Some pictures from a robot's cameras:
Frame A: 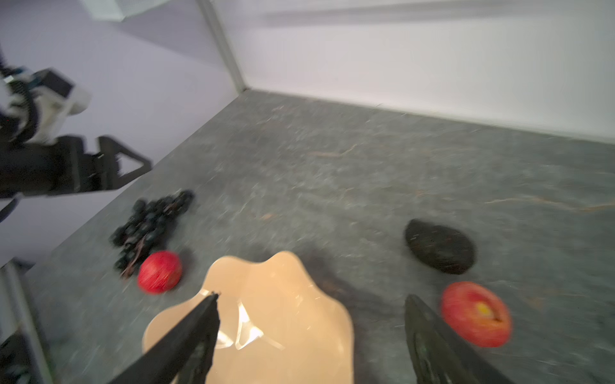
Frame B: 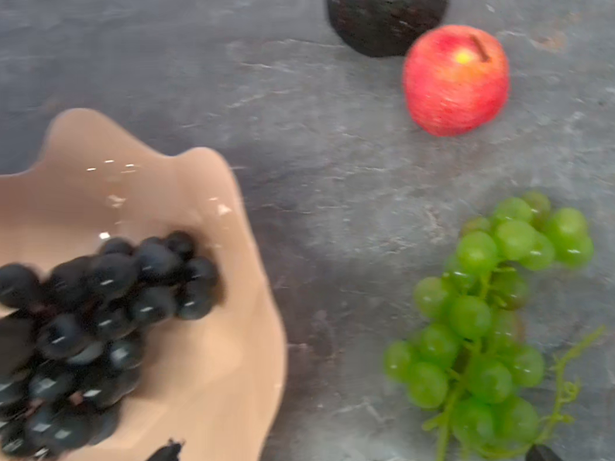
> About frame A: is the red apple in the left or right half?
right
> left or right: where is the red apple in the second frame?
right
